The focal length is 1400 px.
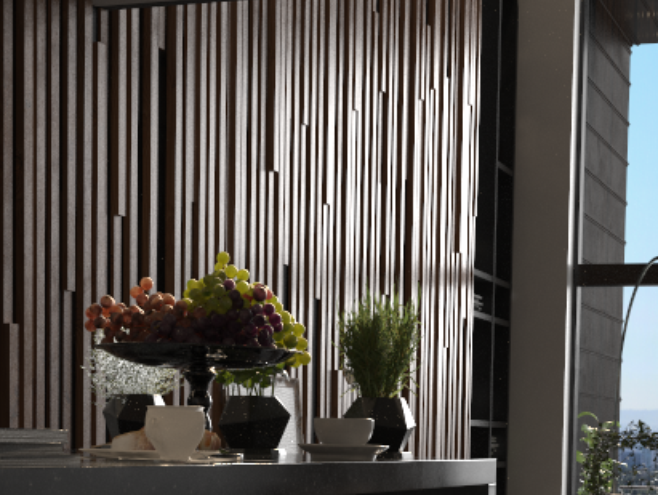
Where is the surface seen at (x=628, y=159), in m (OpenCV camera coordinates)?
(2.21, -0.65, 10.53)

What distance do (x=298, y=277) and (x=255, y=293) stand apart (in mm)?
4099

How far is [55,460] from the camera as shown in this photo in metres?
1.55

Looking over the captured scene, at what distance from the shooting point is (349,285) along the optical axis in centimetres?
715

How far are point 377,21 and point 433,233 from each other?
1.33 m

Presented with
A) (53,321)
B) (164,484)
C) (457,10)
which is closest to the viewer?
(164,484)

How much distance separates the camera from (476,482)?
107 inches

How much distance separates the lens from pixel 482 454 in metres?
9.88

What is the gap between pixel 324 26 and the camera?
22.8ft

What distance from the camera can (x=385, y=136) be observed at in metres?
7.69

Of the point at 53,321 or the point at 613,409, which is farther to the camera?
the point at 613,409

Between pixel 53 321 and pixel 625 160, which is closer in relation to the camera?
pixel 53 321

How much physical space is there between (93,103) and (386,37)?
2.92 metres

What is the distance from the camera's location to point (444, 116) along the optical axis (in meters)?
8.54

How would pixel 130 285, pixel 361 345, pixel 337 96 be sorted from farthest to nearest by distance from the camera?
1. pixel 337 96
2. pixel 130 285
3. pixel 361 345

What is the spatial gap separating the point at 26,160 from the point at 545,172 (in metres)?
6.32

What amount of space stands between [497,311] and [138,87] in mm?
5476

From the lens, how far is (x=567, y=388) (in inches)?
405

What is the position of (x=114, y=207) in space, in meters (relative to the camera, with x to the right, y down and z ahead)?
(-0.75, -0.13, 5.19)

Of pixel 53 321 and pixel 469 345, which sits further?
pixel 469 345

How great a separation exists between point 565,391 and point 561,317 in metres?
0.54

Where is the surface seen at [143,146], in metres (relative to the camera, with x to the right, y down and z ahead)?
(-0.67, -0.35, 5.42)

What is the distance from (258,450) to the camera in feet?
9.28
